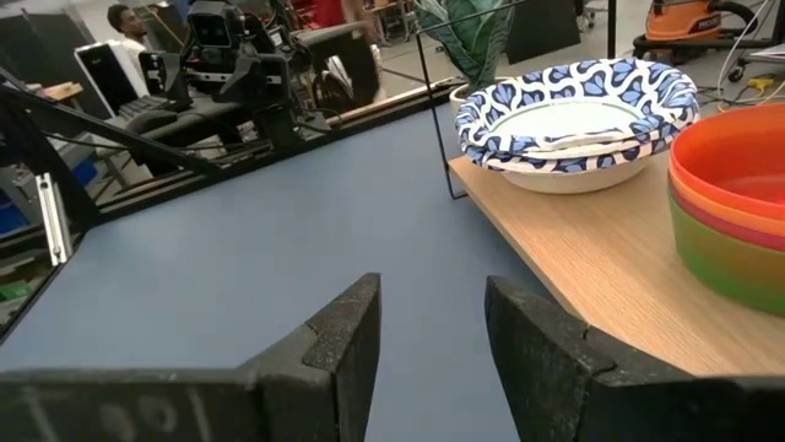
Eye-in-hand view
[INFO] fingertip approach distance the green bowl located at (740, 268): 6.6 cm.
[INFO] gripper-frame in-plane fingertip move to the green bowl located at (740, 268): Right: 14.6 cm, down: 2.6 cm.
